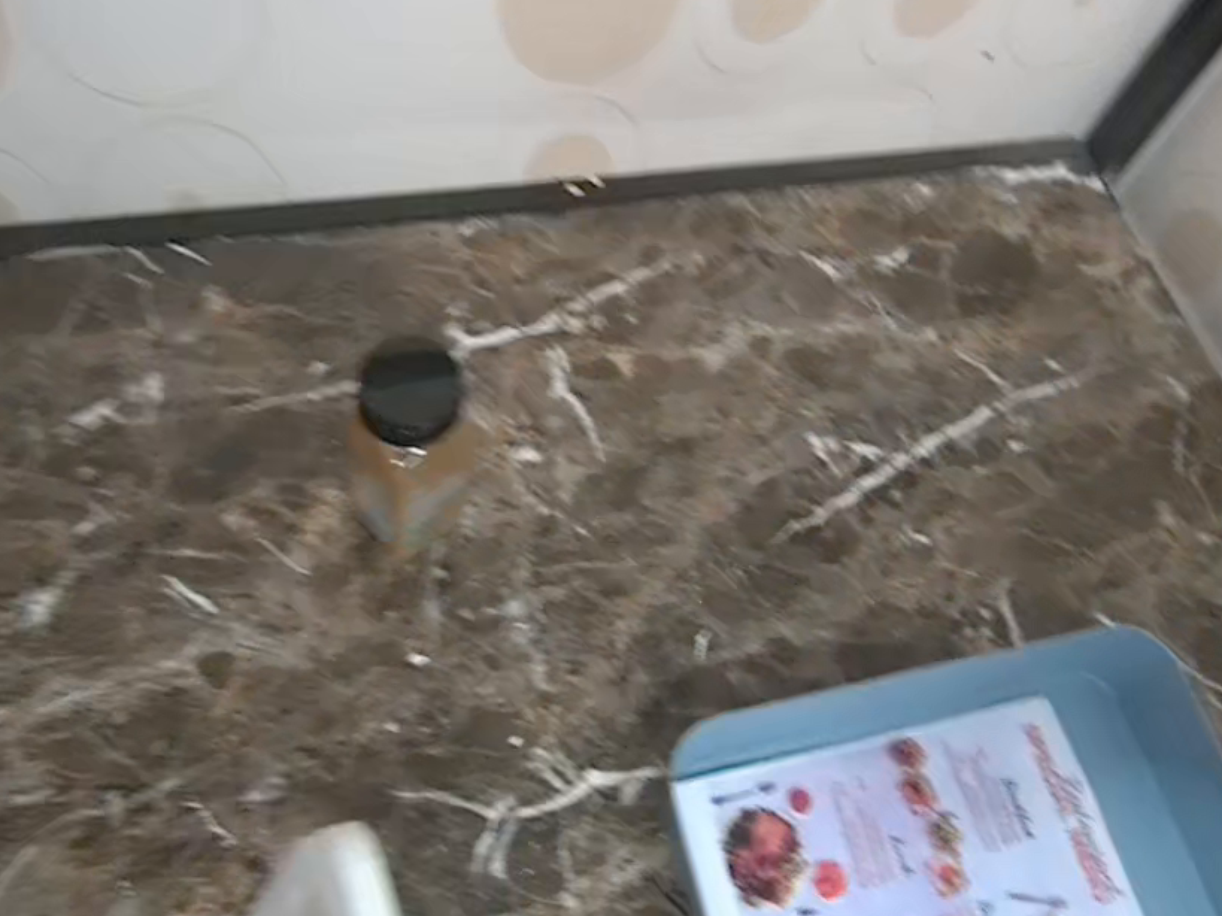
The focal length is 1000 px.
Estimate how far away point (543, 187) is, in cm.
61.6
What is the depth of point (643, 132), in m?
0.63
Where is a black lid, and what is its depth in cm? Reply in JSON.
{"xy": [408, 372], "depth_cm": 39.7}
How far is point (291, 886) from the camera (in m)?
0.23
